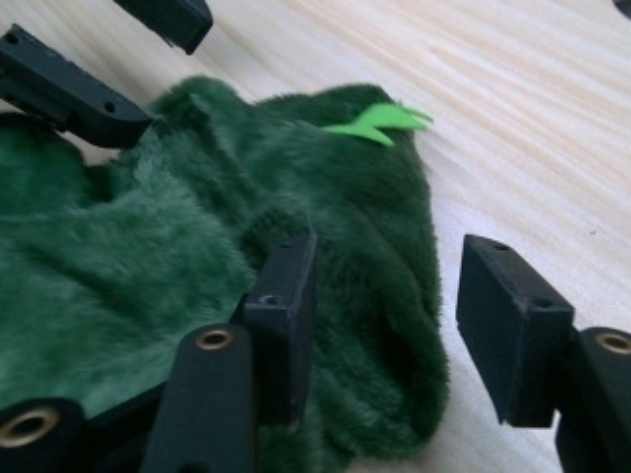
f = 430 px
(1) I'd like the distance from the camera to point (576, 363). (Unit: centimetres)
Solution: It's about 6.1 centimetres away.
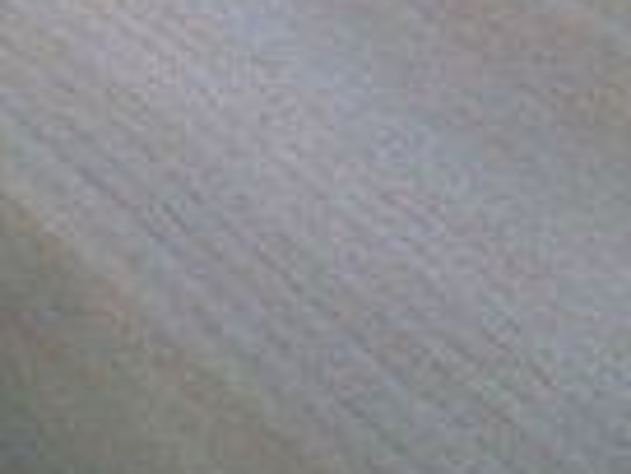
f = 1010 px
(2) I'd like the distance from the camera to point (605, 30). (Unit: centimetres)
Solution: It's about 11.6 centimetres away.
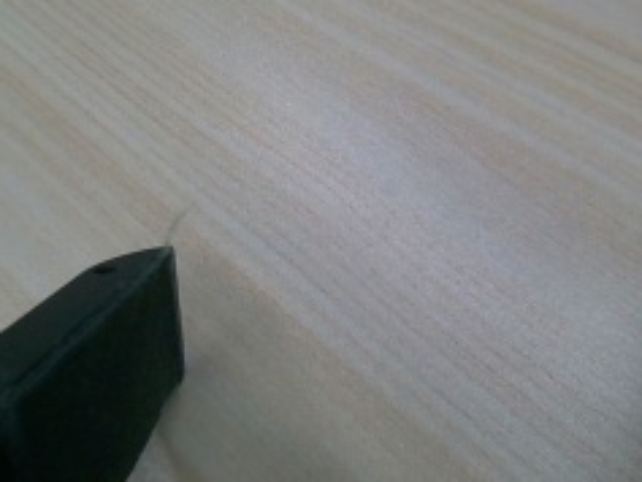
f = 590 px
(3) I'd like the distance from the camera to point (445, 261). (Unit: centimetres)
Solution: It's about 10.6 centimetres away.
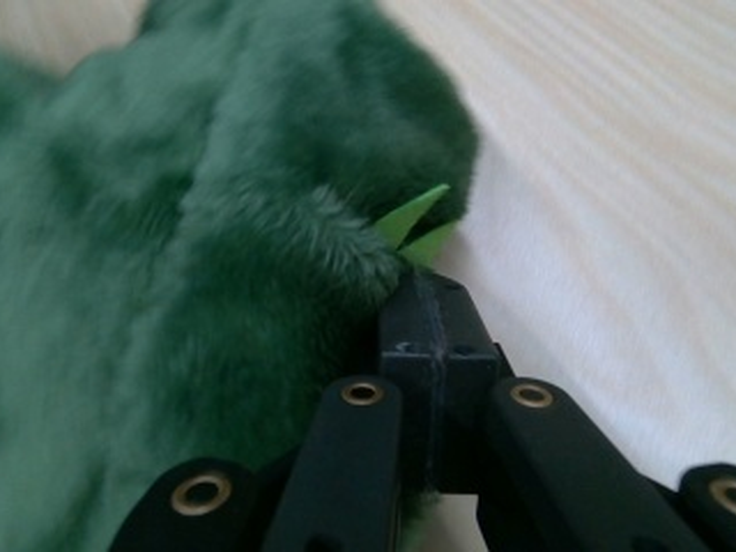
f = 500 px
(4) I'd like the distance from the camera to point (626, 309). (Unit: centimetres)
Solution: It's about 12.5 centimetres away.
